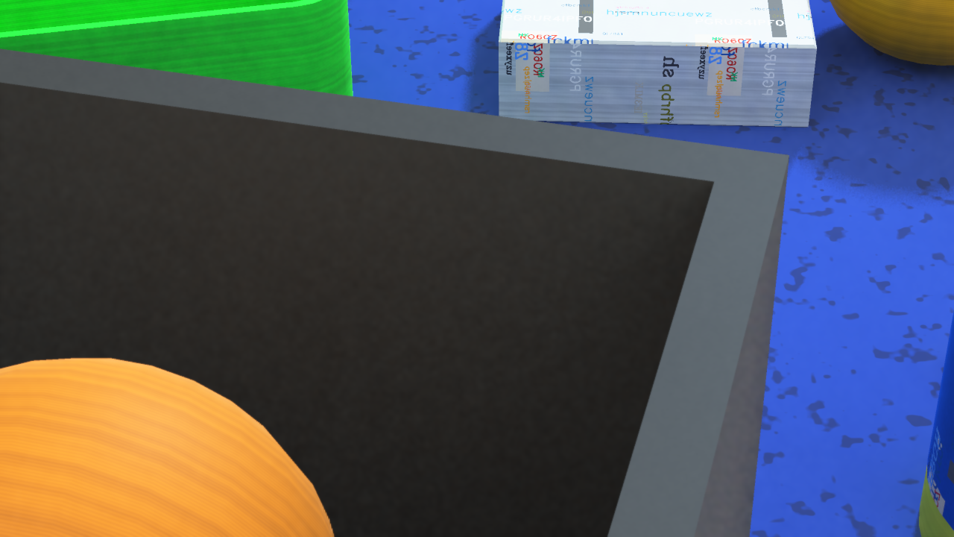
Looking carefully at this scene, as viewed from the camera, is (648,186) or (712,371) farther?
(648,186)

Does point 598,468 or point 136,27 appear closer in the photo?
point 598,468

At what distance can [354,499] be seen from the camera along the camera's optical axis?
0.41m

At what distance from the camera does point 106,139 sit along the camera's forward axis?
0.37 metres

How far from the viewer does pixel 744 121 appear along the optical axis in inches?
22.61

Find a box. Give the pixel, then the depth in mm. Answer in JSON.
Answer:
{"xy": [657, 62], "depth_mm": 564}

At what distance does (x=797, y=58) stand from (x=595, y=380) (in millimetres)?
216

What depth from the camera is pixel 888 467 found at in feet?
1.49

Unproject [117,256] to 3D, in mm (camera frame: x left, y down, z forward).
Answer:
(73, -2, 388)

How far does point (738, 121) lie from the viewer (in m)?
0.57

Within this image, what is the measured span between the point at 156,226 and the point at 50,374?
93 millimetres

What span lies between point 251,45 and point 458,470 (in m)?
0.16

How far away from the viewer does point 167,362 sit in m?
0.40

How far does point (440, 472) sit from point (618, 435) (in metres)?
0.04

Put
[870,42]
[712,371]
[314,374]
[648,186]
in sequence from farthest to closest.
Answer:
1. [870,42]
2. [314,374]
3. [648,186]
4. [712,371]

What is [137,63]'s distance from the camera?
0.51m

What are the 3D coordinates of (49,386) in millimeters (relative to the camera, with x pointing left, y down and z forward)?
(64, 18, 286)

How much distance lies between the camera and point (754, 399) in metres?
0.35
